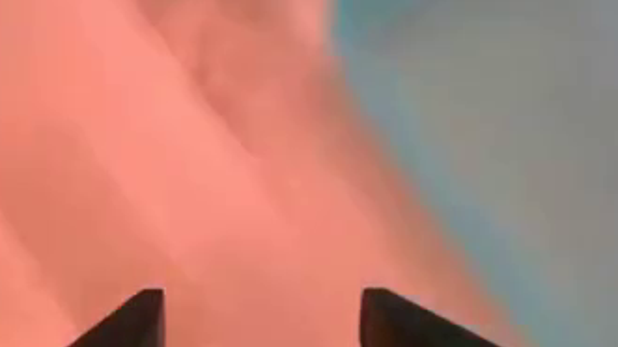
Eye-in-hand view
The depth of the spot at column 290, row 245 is 221 millimeters.
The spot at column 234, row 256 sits 220 millimeters from the camera.
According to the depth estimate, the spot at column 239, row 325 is 218 millimeters from the camera.
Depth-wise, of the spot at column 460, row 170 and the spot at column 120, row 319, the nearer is the spot at column 120, row 319.
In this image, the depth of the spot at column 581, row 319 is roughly 222 millimeters.
